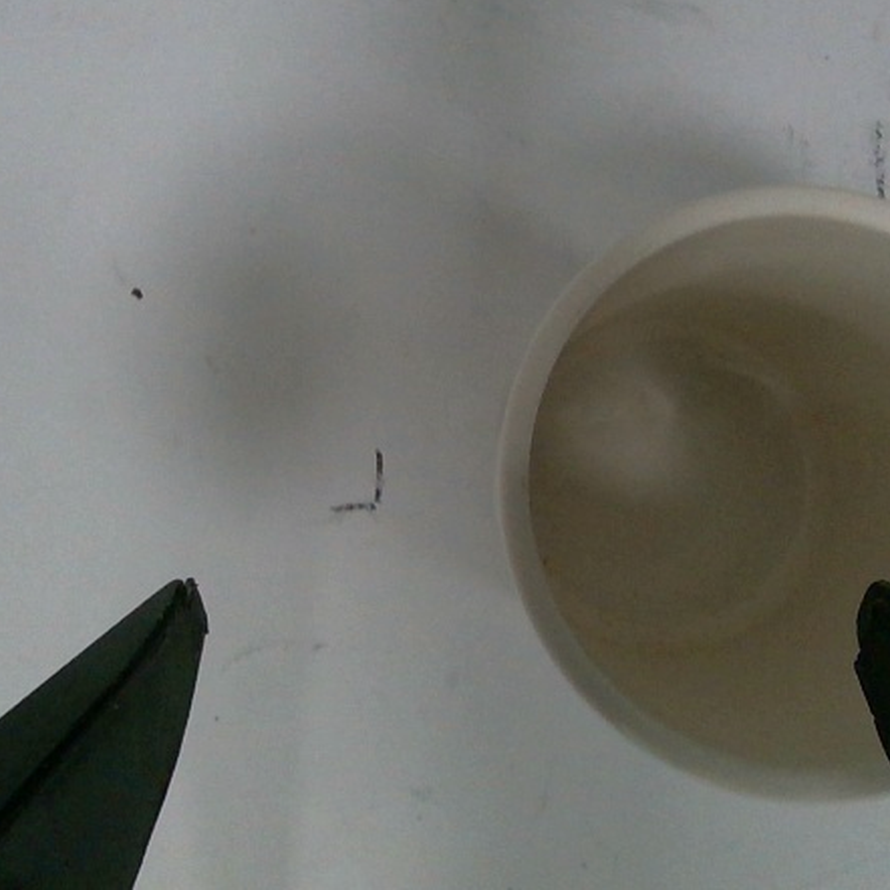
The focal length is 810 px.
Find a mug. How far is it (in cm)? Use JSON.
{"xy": [794, 490], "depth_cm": 19.8}
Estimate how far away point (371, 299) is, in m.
0.20
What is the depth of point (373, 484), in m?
0.20
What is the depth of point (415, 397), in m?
0.20
